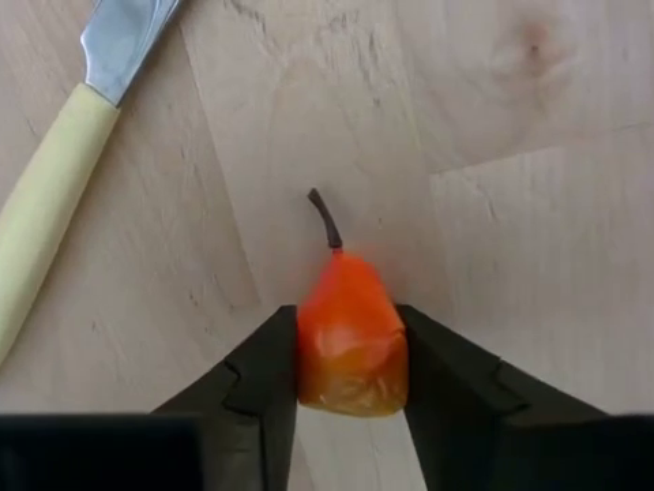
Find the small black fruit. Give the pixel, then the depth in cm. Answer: I don't see any small black fruit in this image.
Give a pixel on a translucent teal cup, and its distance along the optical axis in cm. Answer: I can't tell, because I don't see any translucent teal cup.
